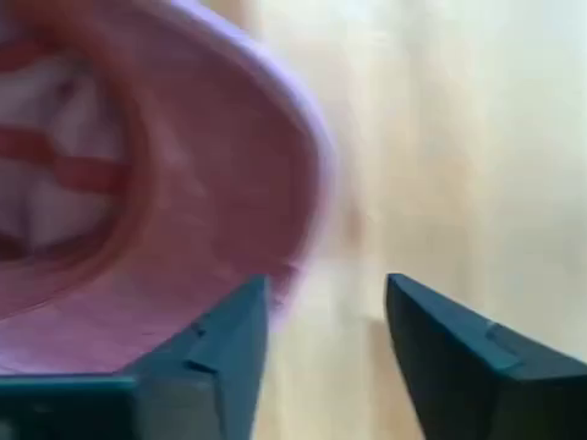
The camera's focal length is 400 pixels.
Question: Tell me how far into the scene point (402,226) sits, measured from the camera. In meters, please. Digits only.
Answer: 0.171

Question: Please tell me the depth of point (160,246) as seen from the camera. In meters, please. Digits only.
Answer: 0.194

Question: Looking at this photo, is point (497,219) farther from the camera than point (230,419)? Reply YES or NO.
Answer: YES

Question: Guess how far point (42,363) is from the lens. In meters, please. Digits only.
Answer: 0.210

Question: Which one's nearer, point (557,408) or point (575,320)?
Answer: point (557,408)

